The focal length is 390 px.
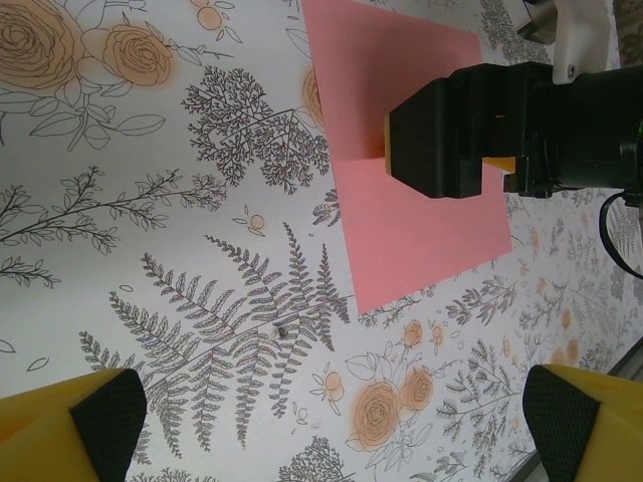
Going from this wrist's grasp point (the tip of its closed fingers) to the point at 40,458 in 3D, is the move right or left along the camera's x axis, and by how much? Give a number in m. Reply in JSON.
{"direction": "left", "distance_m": 0.048}

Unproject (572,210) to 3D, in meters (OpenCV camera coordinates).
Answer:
(0.285, -0.036, 0.448)

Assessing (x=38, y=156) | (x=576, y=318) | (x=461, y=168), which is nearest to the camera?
(x=38, y=156)

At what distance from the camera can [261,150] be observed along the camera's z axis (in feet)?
0.67

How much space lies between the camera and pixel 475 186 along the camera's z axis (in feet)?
0.67

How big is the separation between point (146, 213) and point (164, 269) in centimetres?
2.5

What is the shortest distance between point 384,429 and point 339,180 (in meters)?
0.16

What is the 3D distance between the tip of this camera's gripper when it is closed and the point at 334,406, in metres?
0.14

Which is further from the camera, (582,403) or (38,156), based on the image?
(38,156)

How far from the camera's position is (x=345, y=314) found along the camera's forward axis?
23.1 centimetres

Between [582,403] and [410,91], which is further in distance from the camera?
[410,91]

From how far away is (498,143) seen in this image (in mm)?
189

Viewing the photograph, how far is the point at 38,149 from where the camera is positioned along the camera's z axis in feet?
0.48

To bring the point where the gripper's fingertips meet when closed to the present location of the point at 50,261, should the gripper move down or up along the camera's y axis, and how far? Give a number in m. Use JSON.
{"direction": "up", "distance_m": 0.027}

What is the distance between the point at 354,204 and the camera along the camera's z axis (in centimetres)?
24.1

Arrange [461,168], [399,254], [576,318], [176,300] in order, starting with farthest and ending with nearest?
1. [576,318]
2. [399,254]
3. [461,168]
4. [176,300]

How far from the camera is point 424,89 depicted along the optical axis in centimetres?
19.9

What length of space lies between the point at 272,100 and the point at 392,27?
0.12m

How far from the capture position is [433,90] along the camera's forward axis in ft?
0.64

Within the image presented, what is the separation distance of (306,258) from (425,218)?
10.7 cm

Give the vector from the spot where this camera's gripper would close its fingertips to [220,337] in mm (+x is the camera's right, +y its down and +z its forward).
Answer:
(-51, 11, 90)

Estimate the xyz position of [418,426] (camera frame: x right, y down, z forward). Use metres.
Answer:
(0.064, 0.126, 0.265)

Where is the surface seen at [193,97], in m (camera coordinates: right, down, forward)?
(-0.062, -0.068, 0.183)

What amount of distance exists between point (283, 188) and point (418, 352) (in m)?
0.15

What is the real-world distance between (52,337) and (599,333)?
55.5 cm

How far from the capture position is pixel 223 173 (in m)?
0.19

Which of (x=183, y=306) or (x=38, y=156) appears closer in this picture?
(x=38, y=156)
